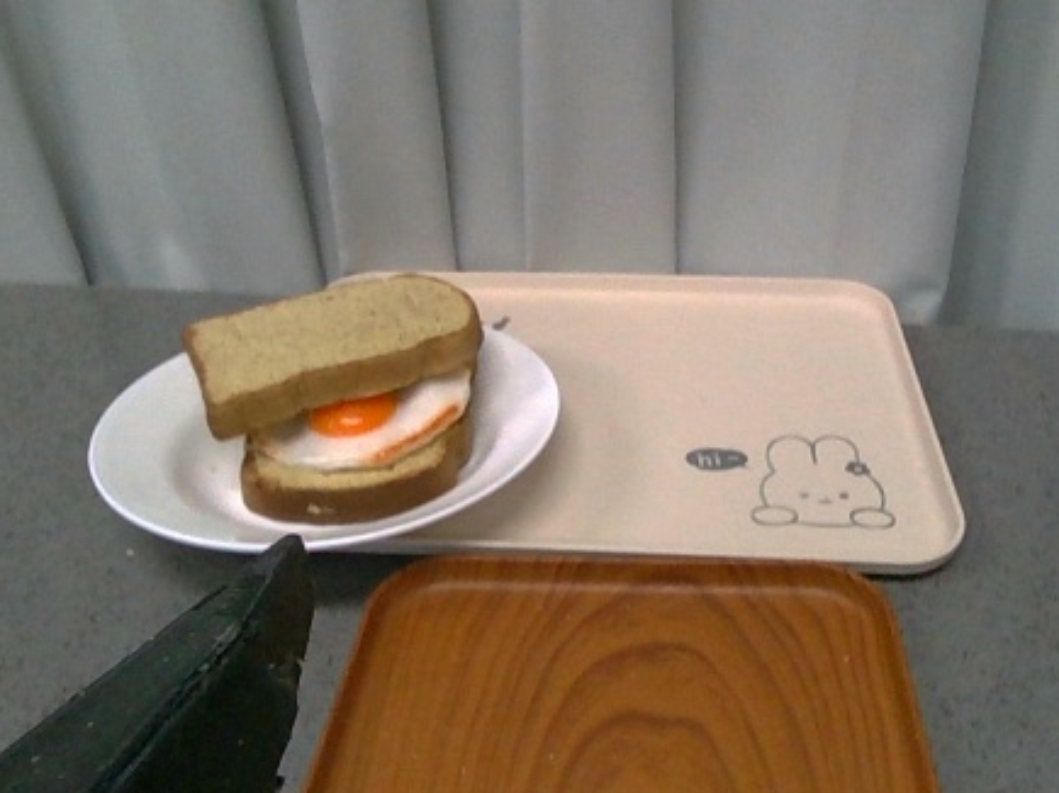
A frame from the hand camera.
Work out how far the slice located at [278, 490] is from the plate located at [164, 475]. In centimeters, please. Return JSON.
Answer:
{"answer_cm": 6.8}
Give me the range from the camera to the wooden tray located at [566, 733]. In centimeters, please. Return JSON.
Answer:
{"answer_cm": 36.6}
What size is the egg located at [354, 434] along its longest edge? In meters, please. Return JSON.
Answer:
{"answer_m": 0.092}
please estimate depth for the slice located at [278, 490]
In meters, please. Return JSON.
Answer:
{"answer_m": 0.445}
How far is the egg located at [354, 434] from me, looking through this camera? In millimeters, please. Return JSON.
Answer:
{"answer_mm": 466}
